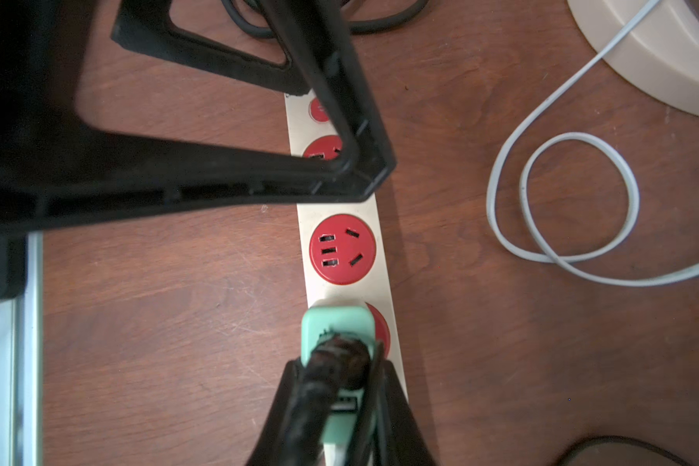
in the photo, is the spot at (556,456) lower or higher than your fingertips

The spot at (556,456) is lower in the photo.

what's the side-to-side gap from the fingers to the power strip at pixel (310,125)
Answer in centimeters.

That's 1.9cm left.

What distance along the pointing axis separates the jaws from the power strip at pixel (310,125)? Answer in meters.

0.100m ahead.

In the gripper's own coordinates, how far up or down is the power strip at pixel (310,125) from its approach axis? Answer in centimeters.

You'd move 7.0cm up.

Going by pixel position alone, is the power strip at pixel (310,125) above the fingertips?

Yes.

